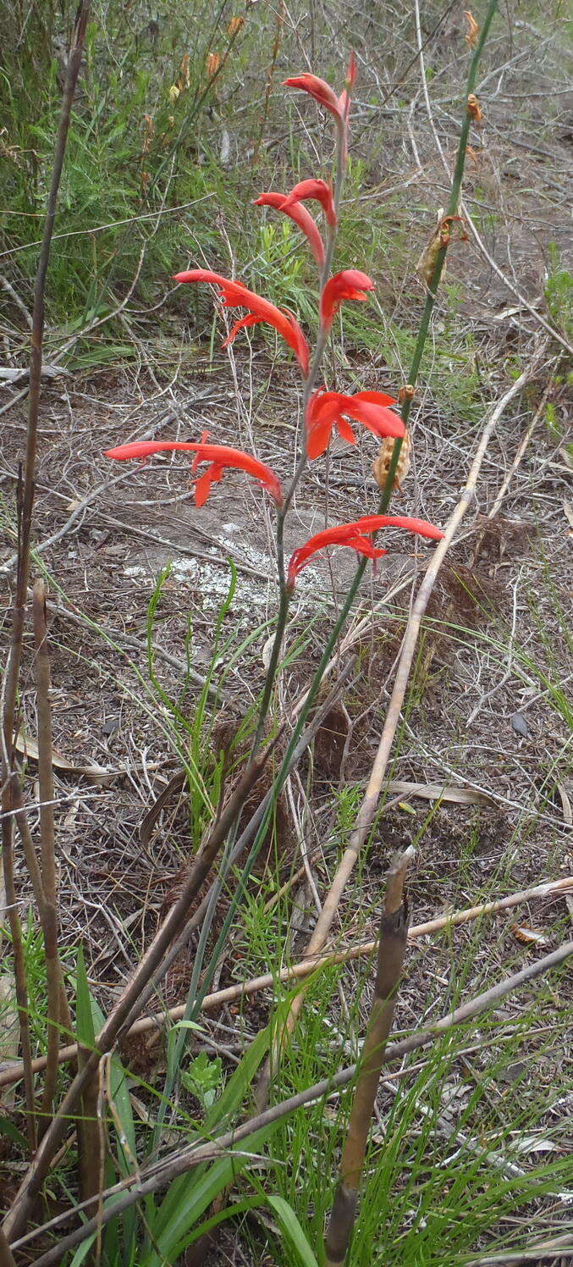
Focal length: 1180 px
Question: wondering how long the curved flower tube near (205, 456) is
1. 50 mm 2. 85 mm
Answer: 1

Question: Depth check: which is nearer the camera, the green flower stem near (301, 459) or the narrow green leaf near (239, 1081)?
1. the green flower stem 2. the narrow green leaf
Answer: 1

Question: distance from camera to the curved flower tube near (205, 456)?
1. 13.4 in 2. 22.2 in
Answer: 1

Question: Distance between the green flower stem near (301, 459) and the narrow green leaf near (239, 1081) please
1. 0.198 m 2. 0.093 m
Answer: 1

